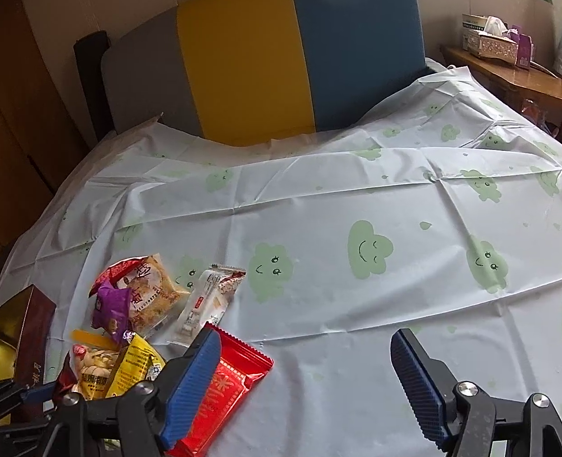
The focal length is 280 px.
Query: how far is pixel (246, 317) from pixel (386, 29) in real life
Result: 0.838 metres
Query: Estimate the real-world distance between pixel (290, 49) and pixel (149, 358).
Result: 0.821 metres
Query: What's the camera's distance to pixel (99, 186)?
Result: 0.498 metres
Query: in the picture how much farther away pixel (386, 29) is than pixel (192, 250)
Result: 0.311 metres
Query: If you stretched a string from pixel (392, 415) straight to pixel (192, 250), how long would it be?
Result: 0.259 metres
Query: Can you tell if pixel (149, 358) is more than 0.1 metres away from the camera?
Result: Yes
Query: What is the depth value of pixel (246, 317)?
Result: 0.236 metres
